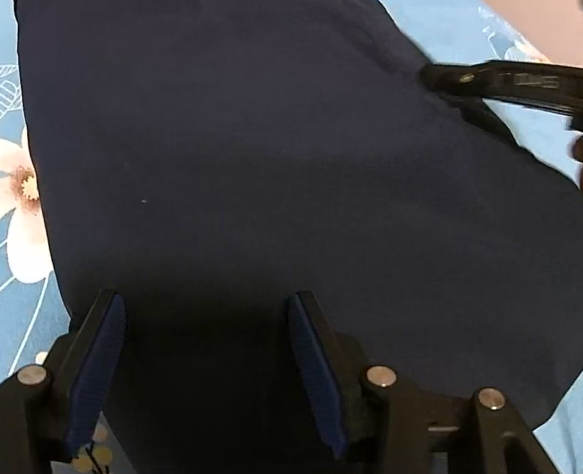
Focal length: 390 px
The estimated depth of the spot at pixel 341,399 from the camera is 79 millimeters.
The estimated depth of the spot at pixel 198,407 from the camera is 114 millimeters.
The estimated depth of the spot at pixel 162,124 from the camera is 145 millimeters.
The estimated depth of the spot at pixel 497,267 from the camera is 181 millimeters.
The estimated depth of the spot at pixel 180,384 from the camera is 115 millimeters.
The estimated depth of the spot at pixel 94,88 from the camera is 143 millimeters.
